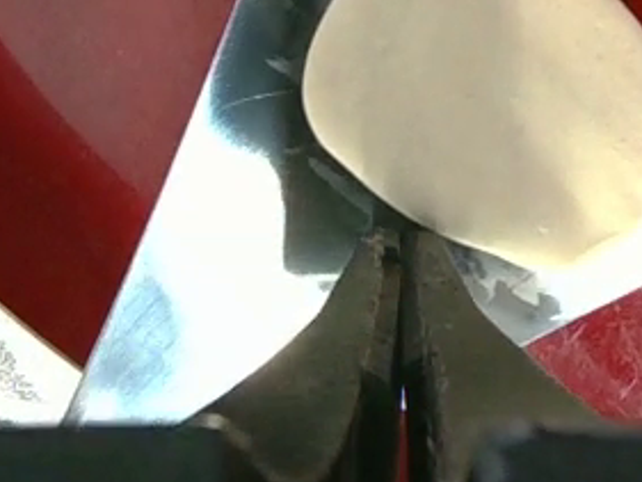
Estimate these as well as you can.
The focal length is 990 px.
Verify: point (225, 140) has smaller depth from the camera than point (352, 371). no
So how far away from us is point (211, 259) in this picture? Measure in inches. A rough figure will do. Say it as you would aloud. six inches
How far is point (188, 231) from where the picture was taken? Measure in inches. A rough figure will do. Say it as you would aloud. six inches
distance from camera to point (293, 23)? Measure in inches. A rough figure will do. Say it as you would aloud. six inches
